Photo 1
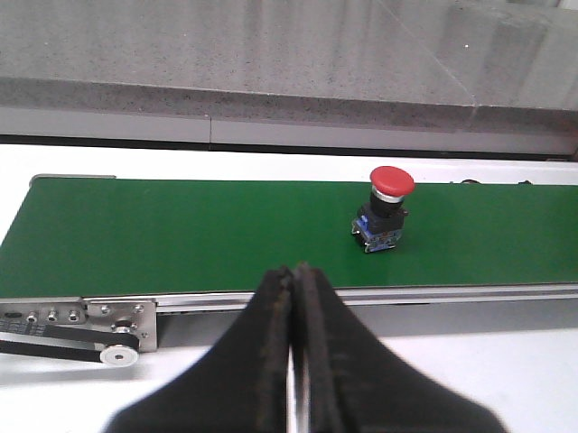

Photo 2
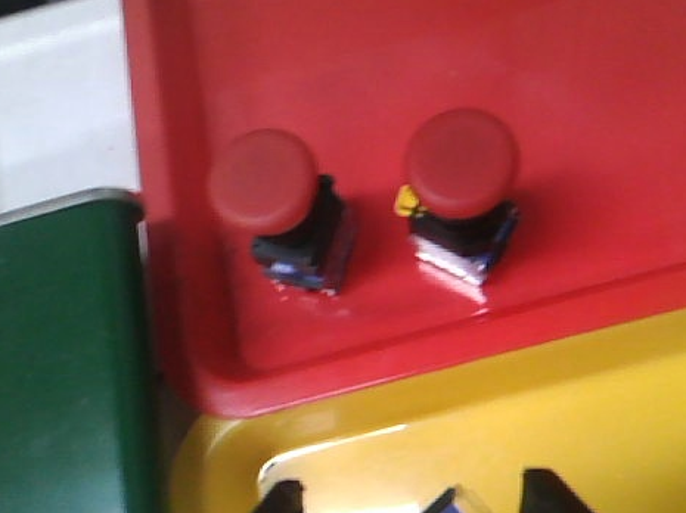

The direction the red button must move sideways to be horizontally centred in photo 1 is left.
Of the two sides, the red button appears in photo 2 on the right.
